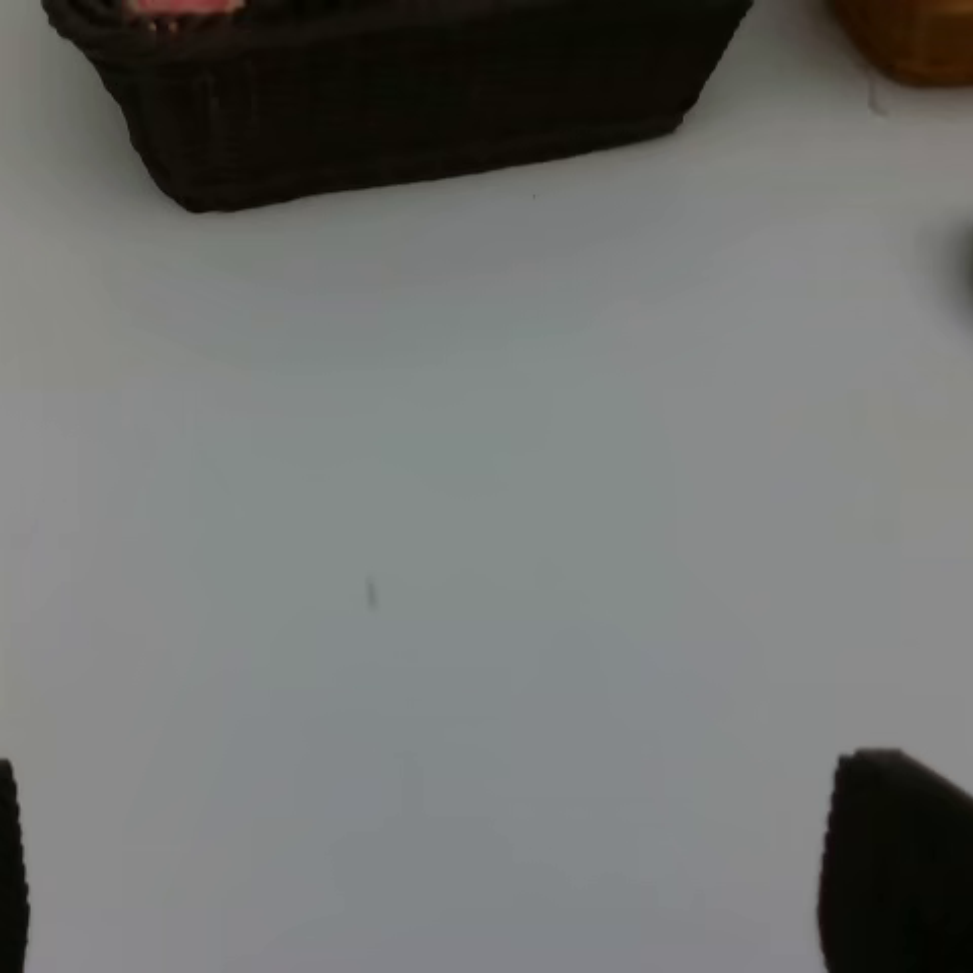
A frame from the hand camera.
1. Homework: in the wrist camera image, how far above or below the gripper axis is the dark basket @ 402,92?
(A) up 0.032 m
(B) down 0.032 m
(A) up 0.032 m
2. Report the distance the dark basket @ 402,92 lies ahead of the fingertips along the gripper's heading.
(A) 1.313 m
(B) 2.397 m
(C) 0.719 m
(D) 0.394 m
(D) 0.394 m
